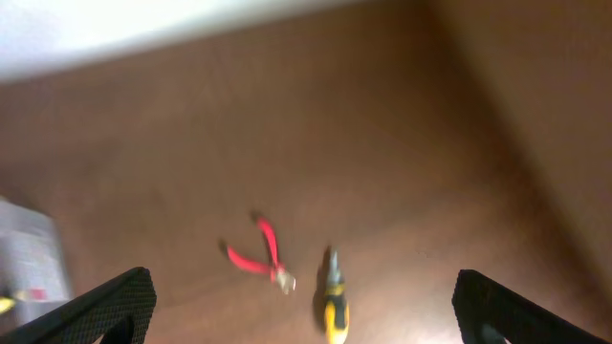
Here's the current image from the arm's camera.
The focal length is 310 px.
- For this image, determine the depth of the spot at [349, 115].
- 508 millimeters.
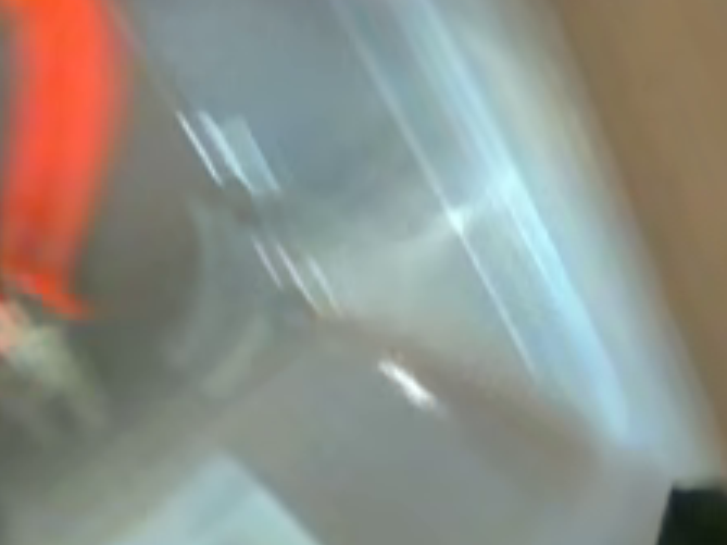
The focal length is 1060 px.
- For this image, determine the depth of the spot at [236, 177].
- 260 millimeters.
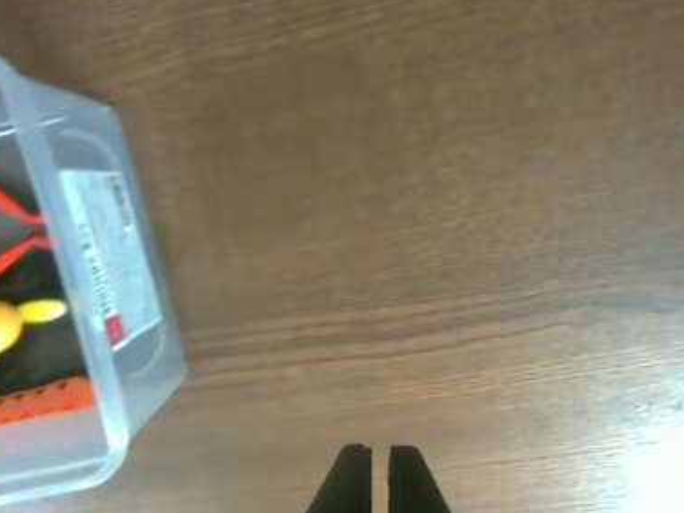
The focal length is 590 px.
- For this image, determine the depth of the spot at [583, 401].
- 321 millimeters.
